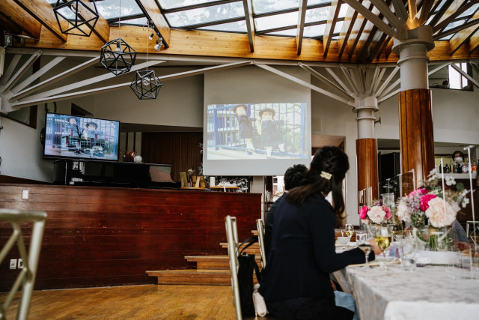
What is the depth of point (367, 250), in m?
1.951
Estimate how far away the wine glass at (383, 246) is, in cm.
204.3
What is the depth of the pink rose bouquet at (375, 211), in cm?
308.4
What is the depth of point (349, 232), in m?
3.570
